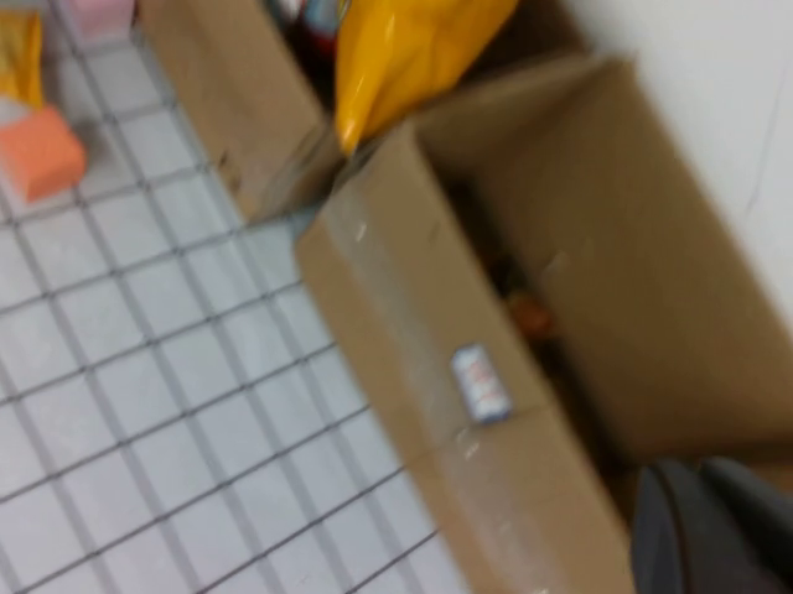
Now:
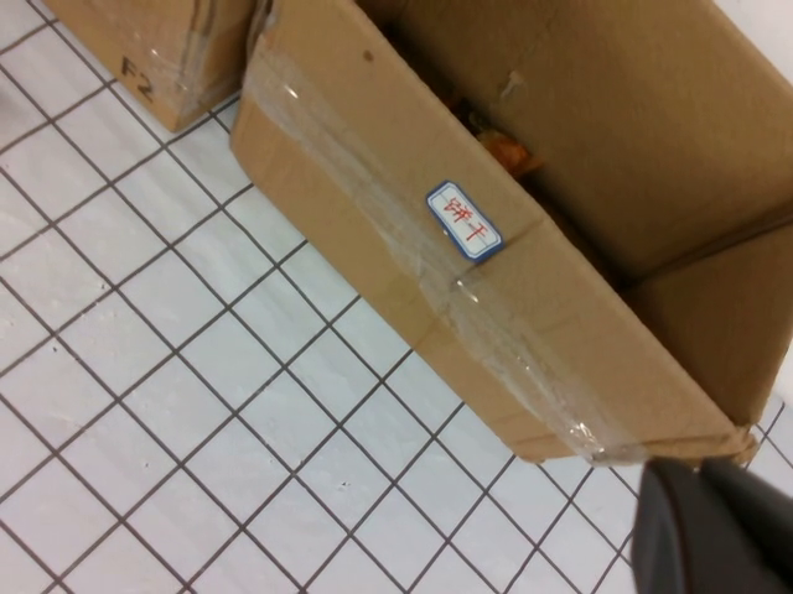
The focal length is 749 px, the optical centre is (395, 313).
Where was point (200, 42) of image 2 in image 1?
[295, 168]
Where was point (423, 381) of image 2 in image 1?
[404, 501]
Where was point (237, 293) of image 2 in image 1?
[257, 376]
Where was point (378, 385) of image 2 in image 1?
[361, 495]
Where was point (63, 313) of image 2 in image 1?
[103, 357]
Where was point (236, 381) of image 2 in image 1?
[235, 458]
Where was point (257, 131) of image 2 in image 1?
[320, 245]
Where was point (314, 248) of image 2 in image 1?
[340, 351]
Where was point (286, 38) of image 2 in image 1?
[370, 191]
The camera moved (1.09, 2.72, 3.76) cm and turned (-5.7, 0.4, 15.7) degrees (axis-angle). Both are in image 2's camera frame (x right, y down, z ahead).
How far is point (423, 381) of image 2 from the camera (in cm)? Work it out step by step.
Same point in image 1: (404, 501)
Lens distortion: small
With the camera's turn undone = (404, 501) rotated by (5.7, -0.4, -15.7) degrees = (438, 416)
Shift in y = 416 − 381 = 35 px
Pixels from centre = 416 − 313 = 103 px
Depth = (focal length × move down − pixels from centre × move ahead) / shift = (749 × 2.72 − 103 × 3.76) / 35 = (2037.28 − 387.28) / 35 = 1650 / 35 = 47.1 cm
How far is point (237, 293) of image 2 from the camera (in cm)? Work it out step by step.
Same point in image 1: (257, 376)
Lens distortion: small
With the camera's turn undone = (257, 376) rotated by (5.7, -0.4, -15.7) degrees = (264, 338)
Shift in y = 338 − 293 = 45 px
Pixels from centre = 338 − 313 = 25 px
Depth = (focal length × move down − pixels from centre × move ahead) / shift = (749 × 2.72 − 25 × 3.76) / 45 = (2037.28 − 94) / 45 = 1943.28 / 45 = 43.2 cm
